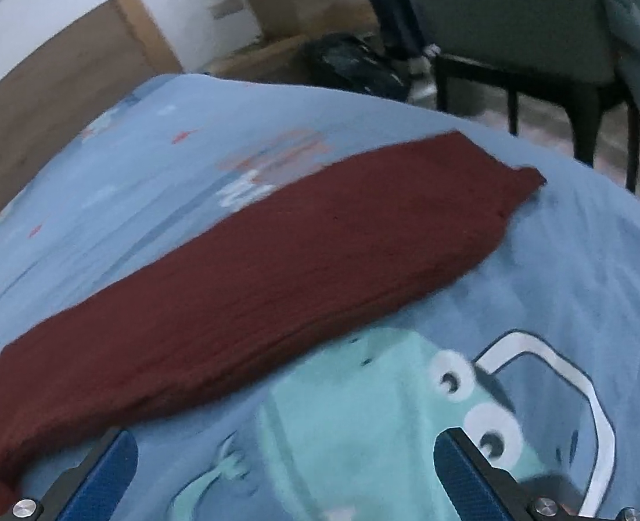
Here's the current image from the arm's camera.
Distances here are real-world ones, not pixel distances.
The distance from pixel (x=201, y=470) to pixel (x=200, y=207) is 9.7 in.
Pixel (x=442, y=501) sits 4.4 in from the camera.
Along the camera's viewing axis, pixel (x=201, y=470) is 5.6 in out.
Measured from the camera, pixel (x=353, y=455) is 5.3 in away.
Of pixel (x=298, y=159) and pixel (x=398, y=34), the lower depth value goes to pixel (x=298, y=159).
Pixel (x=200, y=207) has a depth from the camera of 13.0 in.
